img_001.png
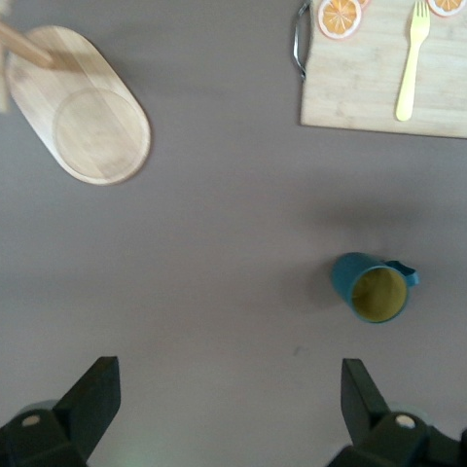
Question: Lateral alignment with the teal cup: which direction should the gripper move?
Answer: Right

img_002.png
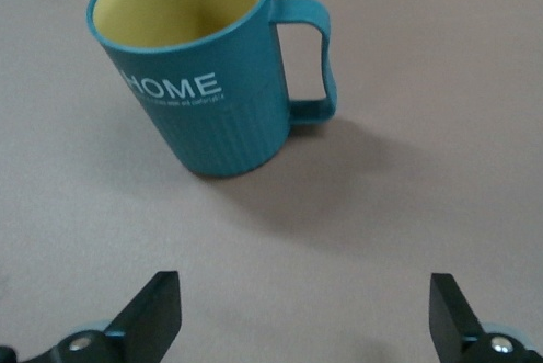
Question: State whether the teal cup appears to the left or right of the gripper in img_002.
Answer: Left

